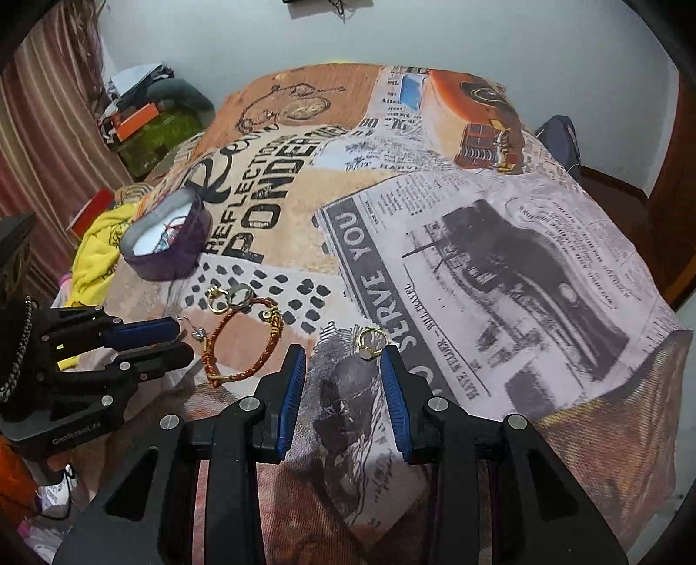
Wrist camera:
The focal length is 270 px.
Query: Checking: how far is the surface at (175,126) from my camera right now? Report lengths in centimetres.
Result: 122.9 centimetres
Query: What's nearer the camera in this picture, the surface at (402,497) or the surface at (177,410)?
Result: the surface at (402,497)
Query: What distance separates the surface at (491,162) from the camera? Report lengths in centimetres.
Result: 30.3 centimetres
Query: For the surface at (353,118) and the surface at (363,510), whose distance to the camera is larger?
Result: the surface at (353,118)
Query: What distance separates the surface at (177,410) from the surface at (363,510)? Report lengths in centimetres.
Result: 13.1 centimetres
